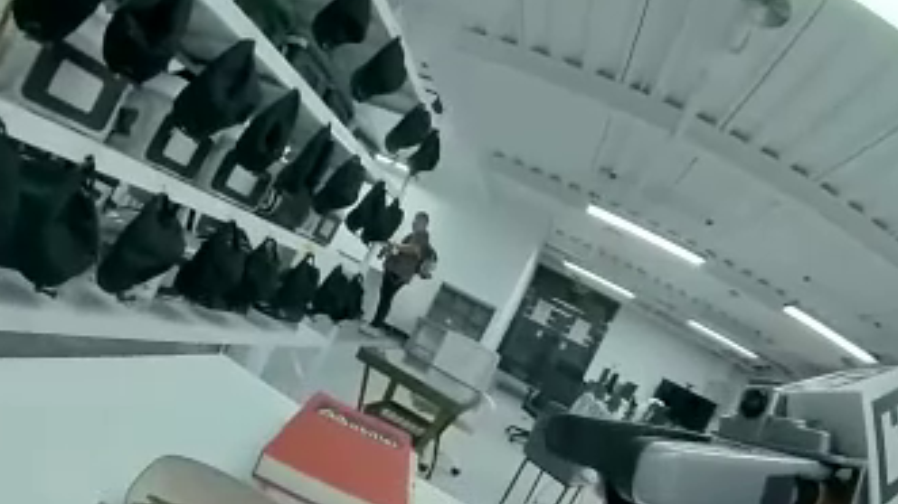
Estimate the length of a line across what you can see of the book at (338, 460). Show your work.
Real size ≈ 17.6 cm
Edges: (276, 431), (411, 495)
Size in the image = √((411 − 276)² + (495 − 431)²) = 149 px
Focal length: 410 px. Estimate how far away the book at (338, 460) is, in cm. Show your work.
Distance = focal length × real size / size in the image = 410 × 17.6 / 149 = 48.4 cm
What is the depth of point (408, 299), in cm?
460.0
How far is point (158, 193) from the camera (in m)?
0.812
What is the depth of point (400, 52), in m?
1.275
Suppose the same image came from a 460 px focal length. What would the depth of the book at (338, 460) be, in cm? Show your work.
Distance = focal length × real size / size in the image = 460 × 17.6 / 149 = 54.3 cm
